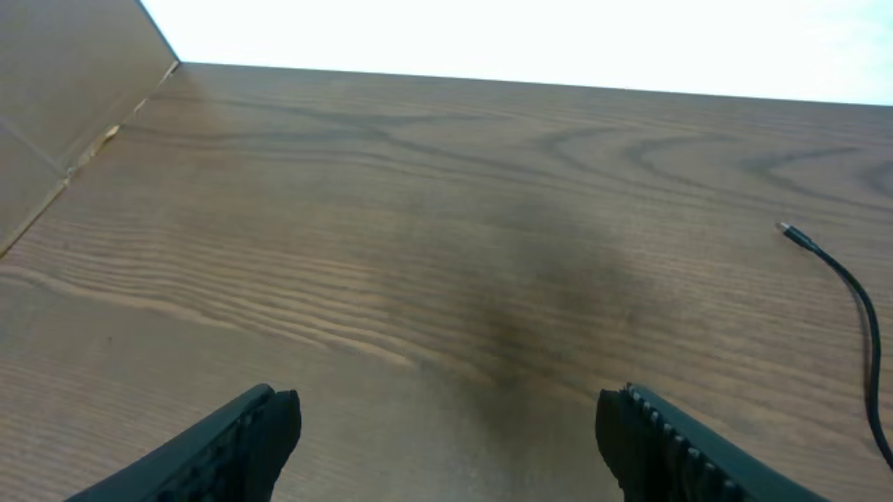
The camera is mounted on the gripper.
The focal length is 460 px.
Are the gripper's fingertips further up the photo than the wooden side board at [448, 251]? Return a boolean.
false
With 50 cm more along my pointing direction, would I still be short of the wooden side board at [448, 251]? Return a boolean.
false
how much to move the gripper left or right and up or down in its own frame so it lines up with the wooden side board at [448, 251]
left by 0.1 cm and down by 10.9 cm
